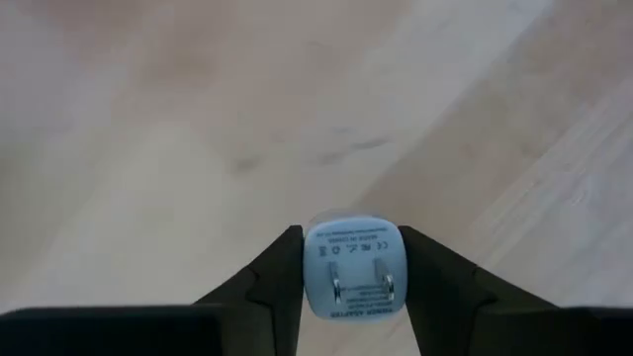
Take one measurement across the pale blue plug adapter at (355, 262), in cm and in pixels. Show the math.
Real size ≈ 2.9 cm
Opposite edges: (355, 216), (355, 320)
Apparent size = 320 - 216 = 104 px
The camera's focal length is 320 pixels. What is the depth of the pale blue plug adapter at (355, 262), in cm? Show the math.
Distance = focal length · real size / apparent size = 320 · 2.9 / 104 = 8.9 cm
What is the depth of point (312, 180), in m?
0.150
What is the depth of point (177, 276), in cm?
15.5
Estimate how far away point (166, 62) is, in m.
0.150
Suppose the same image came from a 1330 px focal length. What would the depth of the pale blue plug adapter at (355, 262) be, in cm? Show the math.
Distance = focal length · real size / apparent size = 1330 · 2.9 / 104 = 37.1 cm
